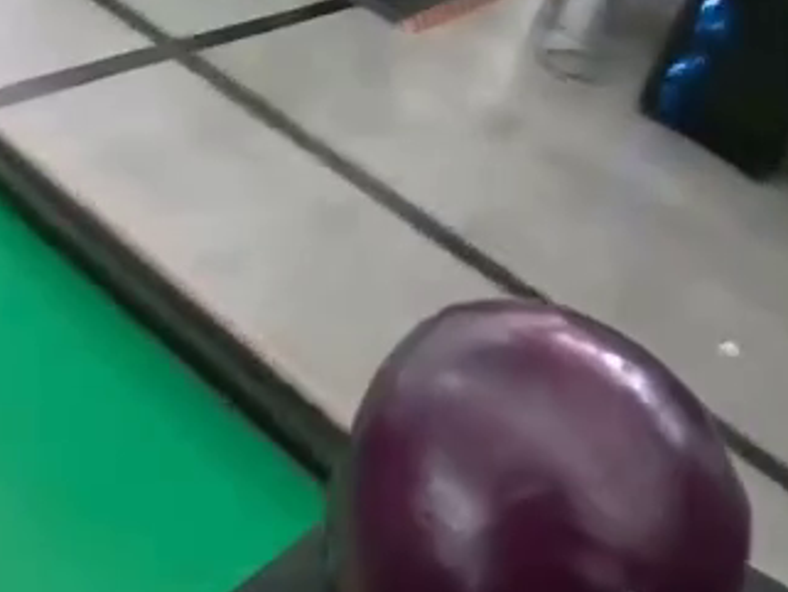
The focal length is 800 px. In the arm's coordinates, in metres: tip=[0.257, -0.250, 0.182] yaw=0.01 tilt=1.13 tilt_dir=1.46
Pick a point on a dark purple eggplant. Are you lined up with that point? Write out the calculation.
Dark purple eggplant: pixel (538, 514)
Going straight down, the gripper lands at: (465, 548)
Offset right in the image ≈ -0.008 m, ignoring height (the point only appears right of the landing spot because of the viewpoint)
Offset up in the image ≈ -0.024 m, ignoring height (the point only appears above the landing spot because of the viewpoint)
Image right, in the arm's axes = (cos(yaw), sin(yaw)) = (cos(0.01), sin(0.01)) = (1.000, 0.010)
Image up, in the arm's axes = (-sin(yaw), cos(yaw)) = (-0.010, 1.000)
Move = offset right * image right + offset up * image up = -0.008 * (1.000, 0.010) + (-0.024) * (-0.010, 1.000) = (-0.008, -0.024) m
Goal = tip + move = (0.257, -0.250) + (-0.008, -0.024) = (0.249, -0.274) m
Length of the move = sqrt((-0.008)^2 + (-0.024)^2) = 0.025 m
Lined up (within 0.02 m)? 0.025 >= 0.02, so no
